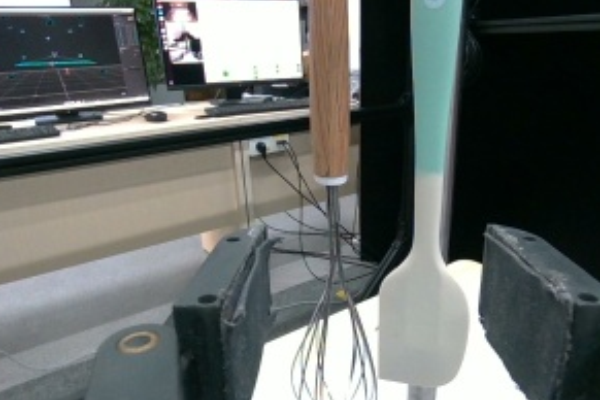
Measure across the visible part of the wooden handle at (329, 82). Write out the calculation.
Actual span ≈ 1.6 cm
Edges: (310, 82), (347, 82)
Span in the image = 347 − 310 = 37 px
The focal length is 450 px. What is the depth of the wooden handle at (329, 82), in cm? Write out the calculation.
Depth = focal length × actual span / span in the image = 450 × 1.6 / 37 = 19.5 cm
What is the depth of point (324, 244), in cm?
234.1
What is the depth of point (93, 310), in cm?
183.7
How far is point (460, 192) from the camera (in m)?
1.531
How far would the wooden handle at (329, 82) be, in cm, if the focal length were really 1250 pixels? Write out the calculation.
Depth = focal length × actual span / span in the image = 1250 × 1.6 / 37 = 54.1 cm
